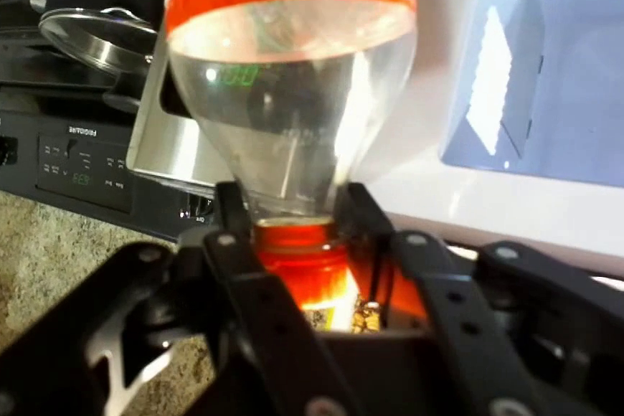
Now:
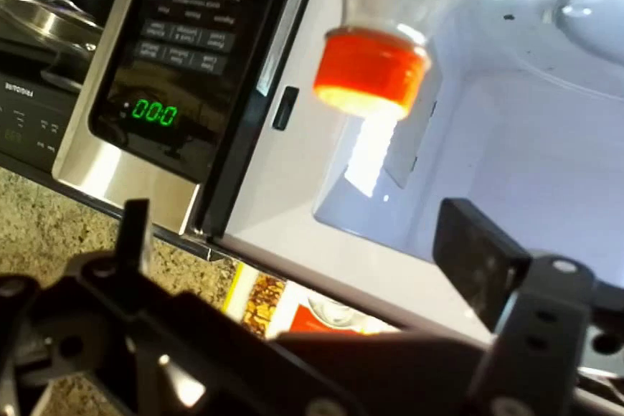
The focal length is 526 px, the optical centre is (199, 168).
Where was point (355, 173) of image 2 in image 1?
[476, 117]
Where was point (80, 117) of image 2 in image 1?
[151, 99]
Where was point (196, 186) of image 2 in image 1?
[294, 142]
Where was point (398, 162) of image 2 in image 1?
[514, 122]
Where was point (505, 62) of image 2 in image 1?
[618, 0]
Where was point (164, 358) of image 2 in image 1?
on the gripper
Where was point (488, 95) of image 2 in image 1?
[599, 48]
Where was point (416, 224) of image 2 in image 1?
hidden
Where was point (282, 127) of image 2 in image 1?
hidden
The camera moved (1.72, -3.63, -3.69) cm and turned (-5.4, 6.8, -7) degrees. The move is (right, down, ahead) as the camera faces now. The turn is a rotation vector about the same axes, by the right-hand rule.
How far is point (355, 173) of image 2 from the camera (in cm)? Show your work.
Same point in image 1: (476, 117)
Lens distortion: small
With the camera's turn undone = (476, 117) rotated by (5.4, -6.8, 7) degrees = (410, 100)
Parallax in y = 100 - 173 = -73 px
Pixels from centre = 100 - 168 = -68 px
Depth = (focal length * move down - pixels from centre * move ahead) / parallax = (526 * (-3.63) - (-68) * (-3.69)) / (-73) = (-1909.38 - 250.92) / (-73) = -2160.3 / (-73) = 29.6 cm
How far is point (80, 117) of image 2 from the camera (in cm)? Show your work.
Same point in image 1: (151, 99)
Lens distortion: small
With the camera's turn undone = (151, 99) rotated by (5.4, -6.8, 7) degrees = (98, 37)
Parallax in y = 37 - 117 = -80 px
Pixels from centre = 37 - 168 = -131 px
Depth = (focal length * move down - pixels from centre * move ahead) / parallax = (526 * (-3.63) - (-131) * (-3.69)) / (-80) = (-1909.38 - 483.39) / (-80) = -2392.77 / (-80) = 29.9 cm
